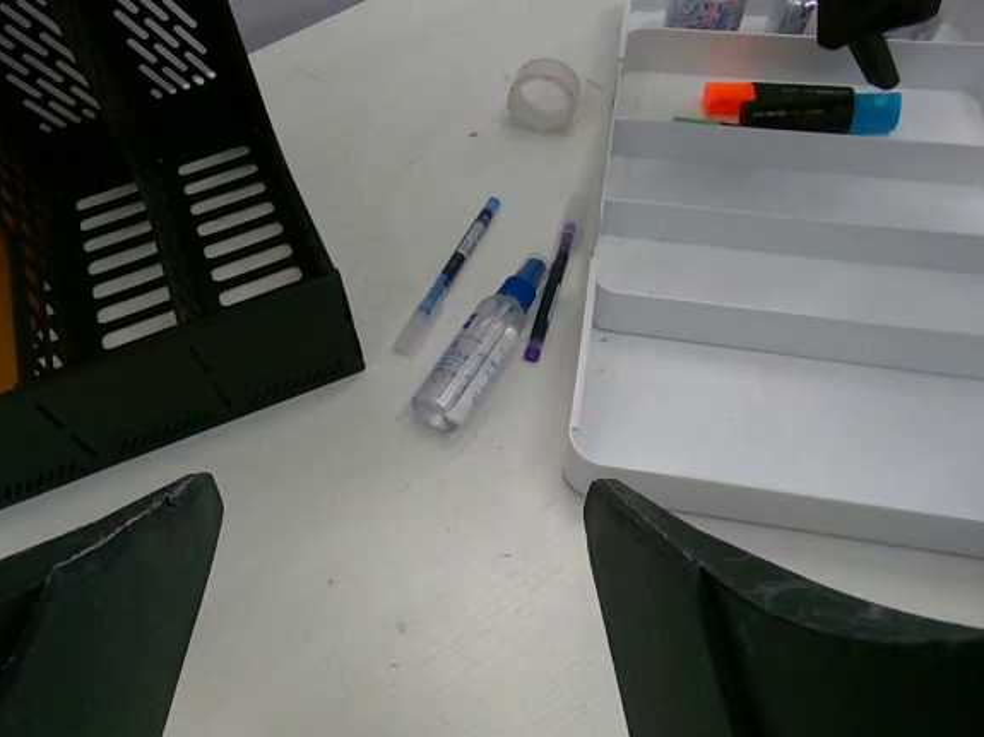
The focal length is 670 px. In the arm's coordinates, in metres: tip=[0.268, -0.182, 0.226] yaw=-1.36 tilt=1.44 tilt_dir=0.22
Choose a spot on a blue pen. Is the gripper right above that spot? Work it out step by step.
Blue pen: pixel (408, 342)
Spot straight below the gripper: (442, 678)
Gap right in the picture ≈ -0.020 m
Gap up in the picture ≈ 0.201 m
Picture right, in the arm's axes = (cos(yaw), sin(yaw)) = (cos(-1.36), sin(-1.36)) = (0.209, -0.978)
Picture up, in the arm's axes = (-sin(yaw), cos(yaw)) = (0.978, 0.209)
Move = gap right × picture right + gap up × picture up = -0.020 × (0.209, -0.978) + 0.201 × (0.978, 0.209) = (0.192, 0.062) m
Goal = tip + move = (0.268, -0.182) + (0.192, 0.062) = (0.460, -0.120) m
Length of the move = √(0.192² + 0.062²) = 0.202 m
Lined up (within 0.02 m)? 0.202 ≥ 0.02, so no
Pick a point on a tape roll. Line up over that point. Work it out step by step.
Tape roll: pixel (548, 72)
Spot straight below the gripper: (442, 678)
Gap right in the picture ≈ 0.081 m
Gap up in the picture ≈ 0.398 m
Picture right, in the arm's axes = (cos(yaw), sin(yaw)) = (cos(-1.36), sin(-1.36)) = (0.209, -0.978)
Picture up, in the arm's axes = (-sin(yaw), cos(yaw)) = (0.978, 0.209)
Move = gap right × picture right + gap up × picture up = 0.081 × (0.209, -0.978) + 0.398 × (0.978, 0.209) = (0.406, 0.004) m
Goal = tip + move = (0.268, -0.182) + (0.406, 0.004) = (0.674, -0.178) m
Length of the move = √(0.406² + 0.004²) = 0.406 m
Lined up before the move (within 0.02 m)? 0.406 ≥ 0.02, so no
